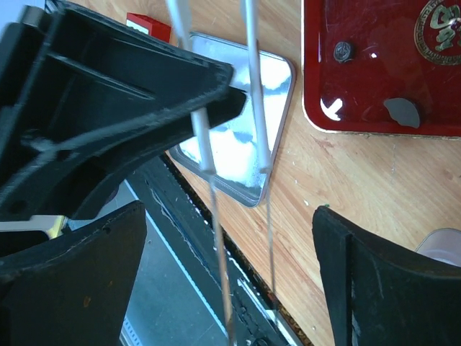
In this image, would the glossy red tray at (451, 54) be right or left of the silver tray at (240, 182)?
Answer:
right
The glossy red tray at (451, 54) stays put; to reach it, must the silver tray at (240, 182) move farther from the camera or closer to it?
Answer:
closer
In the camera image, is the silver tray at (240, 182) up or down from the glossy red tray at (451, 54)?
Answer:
down
